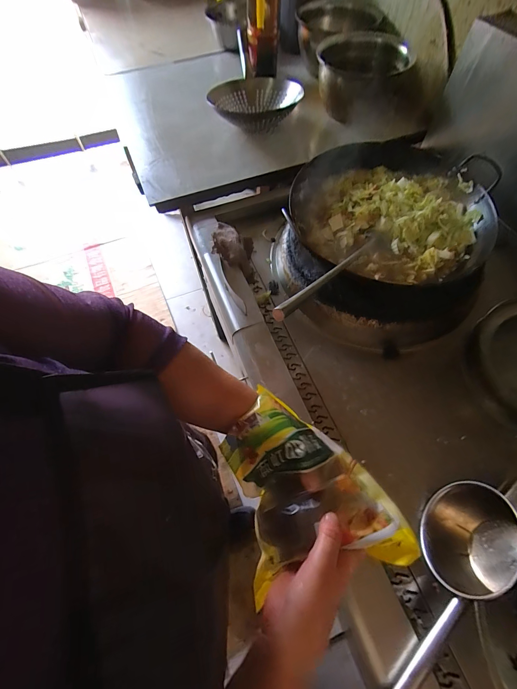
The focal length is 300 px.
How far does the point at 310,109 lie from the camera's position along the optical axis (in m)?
1.055

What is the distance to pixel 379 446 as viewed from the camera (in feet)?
2.004

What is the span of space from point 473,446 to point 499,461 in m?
0.048

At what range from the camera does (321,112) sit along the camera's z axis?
1040 millimetres

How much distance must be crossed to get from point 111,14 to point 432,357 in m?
1.700

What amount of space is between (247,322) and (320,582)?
0.505 m

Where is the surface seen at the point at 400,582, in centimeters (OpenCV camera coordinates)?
(23.5, 39.5, 50.3)

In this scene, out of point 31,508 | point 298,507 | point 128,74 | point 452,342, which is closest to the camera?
point 31,508

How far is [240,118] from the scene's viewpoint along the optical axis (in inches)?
35.41

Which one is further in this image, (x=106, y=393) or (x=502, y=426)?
(x=502, y=426)

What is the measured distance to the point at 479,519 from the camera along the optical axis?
52.2 centimetres

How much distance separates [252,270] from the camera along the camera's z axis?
79.4cm

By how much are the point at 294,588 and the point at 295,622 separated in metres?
0.023

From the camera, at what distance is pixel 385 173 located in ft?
2.504

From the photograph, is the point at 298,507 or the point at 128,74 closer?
the point at 298,507

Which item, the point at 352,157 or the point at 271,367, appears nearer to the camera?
the point at 271,367

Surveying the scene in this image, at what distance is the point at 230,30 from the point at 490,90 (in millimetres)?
977

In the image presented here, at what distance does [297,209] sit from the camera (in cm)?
70.6

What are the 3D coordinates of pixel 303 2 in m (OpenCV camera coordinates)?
(0.169, -1.296, 1.148)

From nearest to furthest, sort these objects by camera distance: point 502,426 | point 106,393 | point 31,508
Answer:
1. point 31,508
2. point 106,393
3. point 502,426

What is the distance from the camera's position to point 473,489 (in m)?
0.539

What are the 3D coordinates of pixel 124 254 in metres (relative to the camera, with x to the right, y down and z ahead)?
(-0.746, -0.503, 1.693)

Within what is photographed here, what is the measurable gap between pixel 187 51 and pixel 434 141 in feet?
3.224
